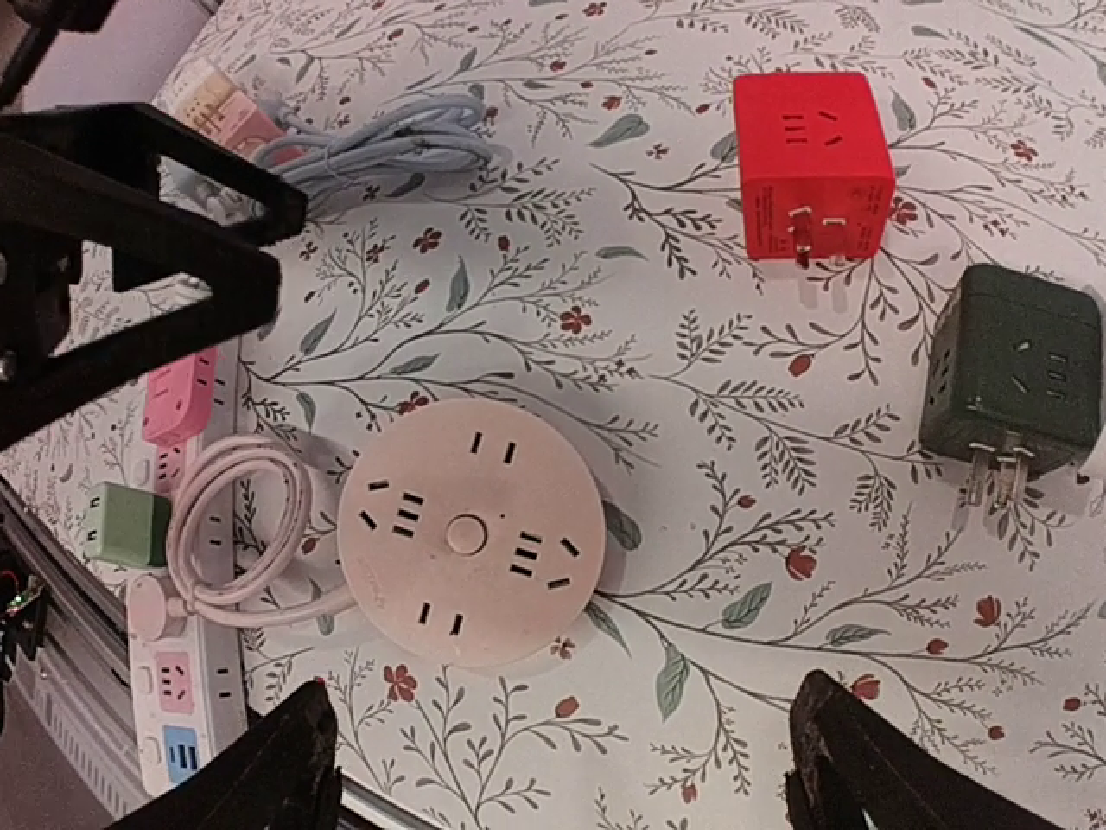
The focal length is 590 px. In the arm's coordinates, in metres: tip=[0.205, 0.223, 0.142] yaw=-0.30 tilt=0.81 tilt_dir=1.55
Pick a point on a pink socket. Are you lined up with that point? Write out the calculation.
Pink socket: pixel (182, 388)
Going straight down, the gripper lands at: (658, 655)
Error right in the picture ≈ -0.242 m
Error up in the picture ≈ 0.128 m
Picture right, in the arm's axes = (cos(yaw), sin(yaw)) = (cos(-0.30), sin(-0.30)) = (0.955, -0.296)
Picture up, in the arm's axes = (-sin(yaw), cos(yaw)) = (0.296, 0.955)
Move = error right × picture right + error up × picture up = -0.242 × (0.955, -0.296) + 0.128 × (0.296, 0.955) = (-0.193, 0.194) m
Target = tip + move = (0.205, 0.223) + (-0.193, 0.194) = (0.012, 0.417) m
Length of the move = √((-0.193)² + 0.194²) = 0.274 m
Lined up (within 0.02 m)? 0.274 ≥ 0.02, so no
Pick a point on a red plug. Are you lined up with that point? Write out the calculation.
Red plug: pixel (813, 146)
Going straight down, the gripper lands at: (658, 655)
Error right in the picture ≈ 0.081 m
Error up in the picture ≈ 0.172 m
Picture right, in the arm's axes = (cos(yaw), sin(yaw)) = (cos(-0.30), sin(-0.30)) = (0.955, -0.296)
Picture up, in the arm's axes = (-sin(yaw), cos(yaw)) = (0.296, 0.955)
Move = error right × picture right + error up × picture up = 0.081 × (0.955, -0.296) + 0.172 × (0.296, 0.955) = (0.128, 0.140) m
Target = tip + move = (0.205, 0.223) + (0.128, 0.140) = (0.333, 0.363) m
Length of the move = √(0.128² + 0.140²) = 0.190 m
Lined up (within 0.02 m)? 0.190 ≥ 0.02, so no
